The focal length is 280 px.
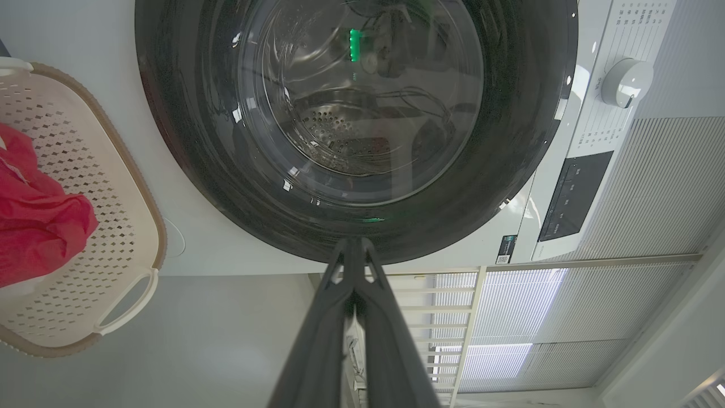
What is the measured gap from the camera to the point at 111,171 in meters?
0.388

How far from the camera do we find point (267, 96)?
37.7 cm

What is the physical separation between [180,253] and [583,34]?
67.3cm

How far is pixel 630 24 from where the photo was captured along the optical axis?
0.978 feet

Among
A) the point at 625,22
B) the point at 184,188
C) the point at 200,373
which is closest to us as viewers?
the point at 625,22

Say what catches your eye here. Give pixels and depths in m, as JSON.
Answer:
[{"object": "white knob", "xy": [626, 81], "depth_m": 0.320}, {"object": "door", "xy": [532, 113], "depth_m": 0.310}]

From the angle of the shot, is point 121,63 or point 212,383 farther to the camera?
point 212,383

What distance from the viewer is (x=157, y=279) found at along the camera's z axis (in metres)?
0.426

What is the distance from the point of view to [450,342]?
6.331 ft

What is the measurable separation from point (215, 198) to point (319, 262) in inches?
7.10

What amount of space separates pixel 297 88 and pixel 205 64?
11.3cm

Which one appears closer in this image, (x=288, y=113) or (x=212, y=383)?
(x=288, y=113)

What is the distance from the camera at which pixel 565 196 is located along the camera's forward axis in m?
0.427

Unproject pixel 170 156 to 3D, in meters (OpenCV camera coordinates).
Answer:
(-0.288, -0.089, 0.404)

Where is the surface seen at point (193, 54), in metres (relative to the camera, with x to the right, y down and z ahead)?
(-0.204, -0.194, 0.322)

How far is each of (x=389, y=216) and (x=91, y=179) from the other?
1.482ft

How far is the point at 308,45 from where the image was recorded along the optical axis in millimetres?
346

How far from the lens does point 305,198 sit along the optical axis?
17.51 inches
